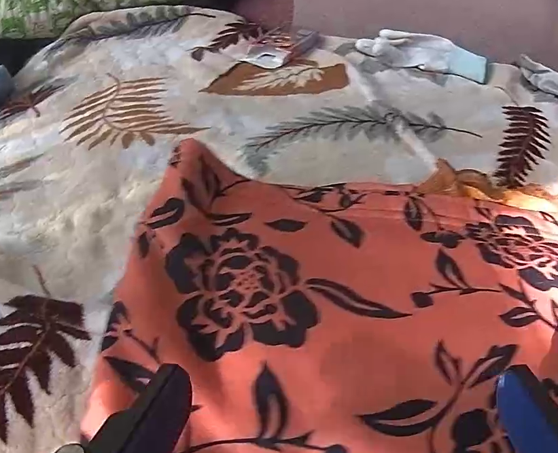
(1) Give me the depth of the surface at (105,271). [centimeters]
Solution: Depth: 24.0 cm.
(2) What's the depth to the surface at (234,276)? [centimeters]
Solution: About 20.4 cm from the camera.
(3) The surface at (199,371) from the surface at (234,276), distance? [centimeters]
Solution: Straight line: 5.3 cm.
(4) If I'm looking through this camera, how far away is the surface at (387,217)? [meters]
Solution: The camera is 0.252 m from the surface at (387,217).
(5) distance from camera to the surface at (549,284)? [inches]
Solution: I'd say 7.8 in.
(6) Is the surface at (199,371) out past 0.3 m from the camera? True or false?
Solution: False.
